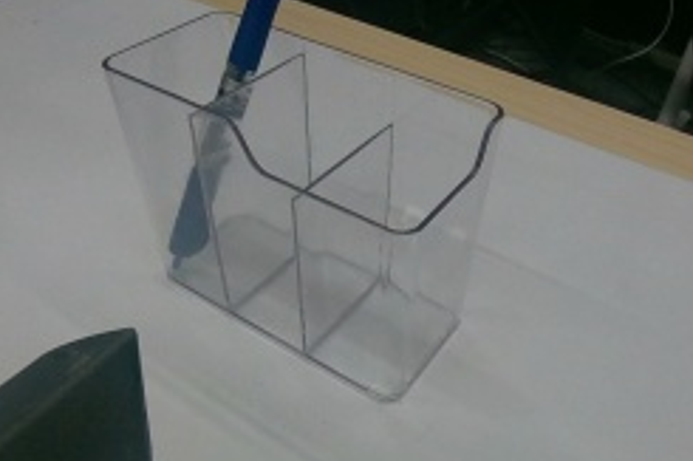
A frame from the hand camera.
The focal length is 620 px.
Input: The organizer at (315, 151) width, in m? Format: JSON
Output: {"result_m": 0.131}
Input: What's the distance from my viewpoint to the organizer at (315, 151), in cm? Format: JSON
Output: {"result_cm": 25.1}
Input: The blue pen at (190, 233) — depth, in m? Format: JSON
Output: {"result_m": 0.240}
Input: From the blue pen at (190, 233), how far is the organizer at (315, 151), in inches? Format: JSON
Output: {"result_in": 2.4}
